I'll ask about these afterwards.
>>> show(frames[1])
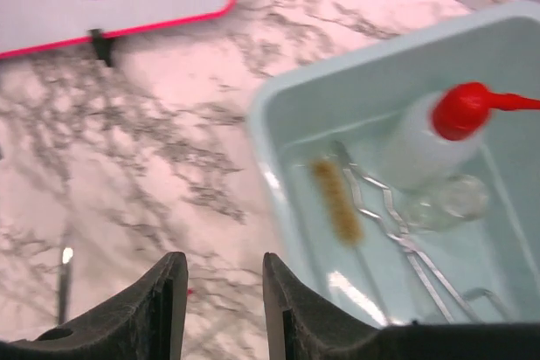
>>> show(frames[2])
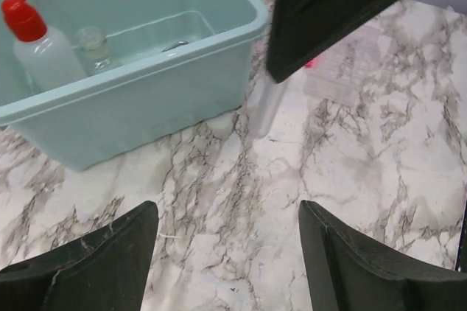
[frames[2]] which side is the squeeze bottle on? left
